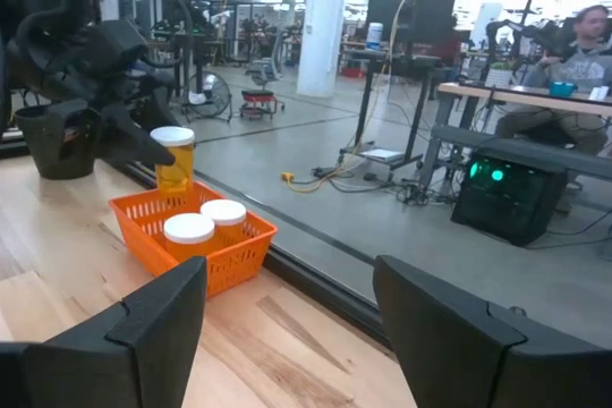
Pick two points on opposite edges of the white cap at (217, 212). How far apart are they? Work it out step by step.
True size ~ 4.4 cm
Edge pixels: (201, 212), (246, 212)
Apparent size = 246 - 201 = 45 px
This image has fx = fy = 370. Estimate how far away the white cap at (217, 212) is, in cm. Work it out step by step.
Distance from the camera = focal length * true size / apparent size = 370 * 4.4 / 45 = 36.2 cm
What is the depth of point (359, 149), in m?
3.40
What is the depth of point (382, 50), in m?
2.84
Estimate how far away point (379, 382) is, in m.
0.28
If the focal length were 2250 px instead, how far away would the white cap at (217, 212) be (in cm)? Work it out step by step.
Distance from the camera = focal length * true size / apparent size = 2250 * 4.4 / 45 = 220.0 cm
